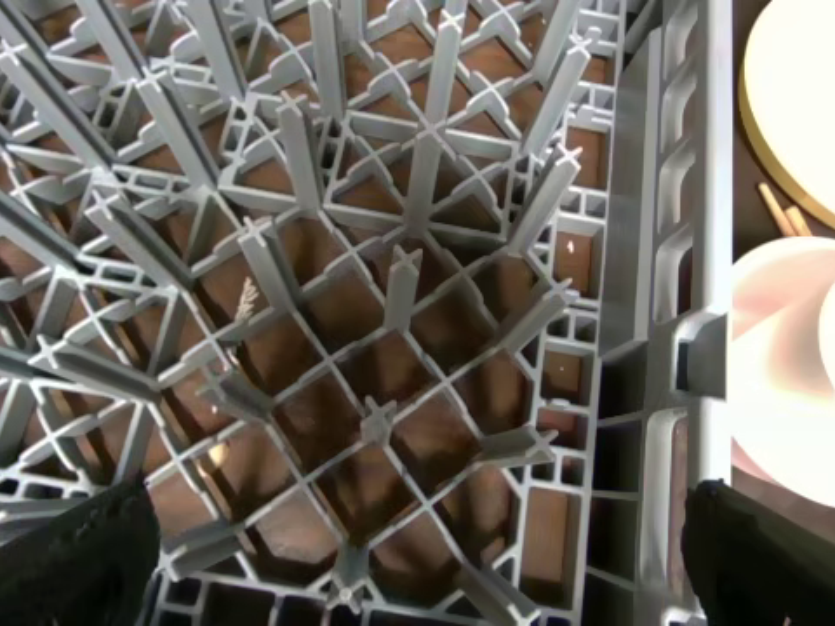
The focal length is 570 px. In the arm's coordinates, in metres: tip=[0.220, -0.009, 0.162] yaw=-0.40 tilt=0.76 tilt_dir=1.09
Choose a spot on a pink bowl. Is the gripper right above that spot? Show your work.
Pink bowl: pixel (785, 331)
Going straight down, the gripper lands at: (381, 499)
Gap right in the picture ~ 0.158 m
Gap up in the picture ~ 0.067 m
Picture right, in the arm's axes = (cos(yaw), sin(yaw)) = (cos(-0.40), sin(-0.40)) = (0.921, -0.389)
Picture up, in the arm's axes = (-sin(yaw), cos(yaw)) = (0.389, 0.921)
Move = gap right * picture right + gap up * picture up = 0.158 * (0.921, -0.389) + 0.067 * (0.389, 0.921) = (0.172, 0.000) m
New position = tip + move = (0.220, -0.009) + (0.172, 0.000) = (0.392, -0.009) m
Length of the move = sqrt(0.172**2 + 0.000**2) = 0.172 m
Lined up (within 0.02 m)? 0.172 >= 0.02, so no
